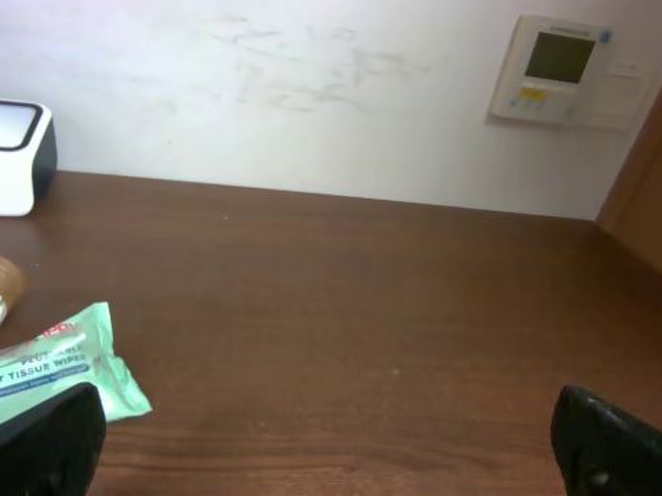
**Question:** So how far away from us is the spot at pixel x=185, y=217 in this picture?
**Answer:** I'd say 52.3 centimeters.

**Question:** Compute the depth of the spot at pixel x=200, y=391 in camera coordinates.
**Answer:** I'd say 30.6 centimeters.

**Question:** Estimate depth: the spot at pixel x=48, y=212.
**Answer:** About 48.0 centimeters from the camera.

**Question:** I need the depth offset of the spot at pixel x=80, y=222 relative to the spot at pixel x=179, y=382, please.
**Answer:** Around 16.1 centimeters deeper.

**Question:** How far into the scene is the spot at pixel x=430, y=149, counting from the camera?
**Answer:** Depth: 65.4 centimeters.

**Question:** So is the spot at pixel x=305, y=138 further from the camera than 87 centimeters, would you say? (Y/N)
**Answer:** N

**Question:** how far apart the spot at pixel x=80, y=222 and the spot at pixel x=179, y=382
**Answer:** About 25.9 centimeters apart.

